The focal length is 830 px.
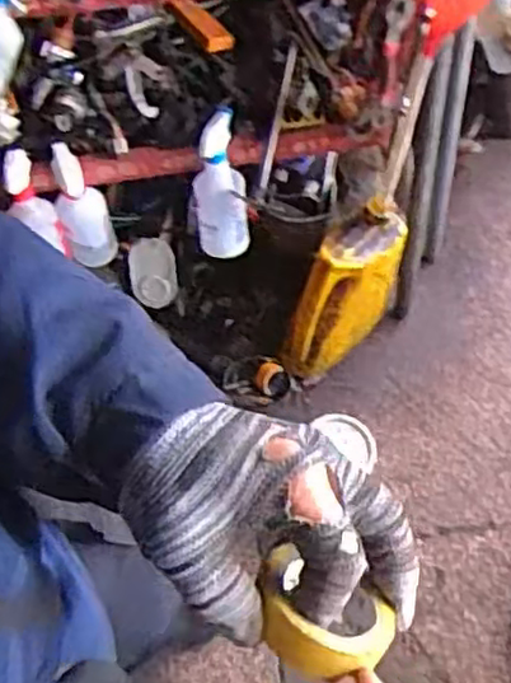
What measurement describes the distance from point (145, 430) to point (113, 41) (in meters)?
0.968

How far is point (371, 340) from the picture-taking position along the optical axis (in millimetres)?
1568

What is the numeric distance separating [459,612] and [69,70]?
1.041 meters

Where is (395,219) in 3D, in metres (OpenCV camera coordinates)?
(0.228, -0.198, 1.363)

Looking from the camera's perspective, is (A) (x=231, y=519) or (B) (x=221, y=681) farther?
(B) (x=221, y=681)

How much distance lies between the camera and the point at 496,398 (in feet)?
5.000

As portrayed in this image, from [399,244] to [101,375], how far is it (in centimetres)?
109.2

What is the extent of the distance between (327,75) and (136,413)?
1.027 metres

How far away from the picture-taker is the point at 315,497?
33.2cm

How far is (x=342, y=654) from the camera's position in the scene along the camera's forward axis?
1.077ft

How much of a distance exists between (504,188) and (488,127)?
5.20 inches

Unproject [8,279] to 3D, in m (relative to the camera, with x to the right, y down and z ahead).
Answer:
(-0.109, -0.027, 0.363)

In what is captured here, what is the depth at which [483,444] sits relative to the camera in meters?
1.484

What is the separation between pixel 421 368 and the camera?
5.055ft

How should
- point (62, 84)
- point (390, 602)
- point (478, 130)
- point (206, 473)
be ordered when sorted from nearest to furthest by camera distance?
point (206, 473), point (390, 602), point (62, 84), point (478, 130)

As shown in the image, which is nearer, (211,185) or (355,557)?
(355,557)

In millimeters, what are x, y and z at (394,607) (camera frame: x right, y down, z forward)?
(61, 117, 367)

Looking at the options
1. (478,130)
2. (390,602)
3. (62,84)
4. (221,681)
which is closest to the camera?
(390,602)

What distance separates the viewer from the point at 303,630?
0.331 metres

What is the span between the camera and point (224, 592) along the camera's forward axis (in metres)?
0.325

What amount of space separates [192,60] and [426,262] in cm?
67.7

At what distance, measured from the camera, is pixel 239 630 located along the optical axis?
33.6cm

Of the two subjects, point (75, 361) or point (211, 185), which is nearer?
point (75, 361)
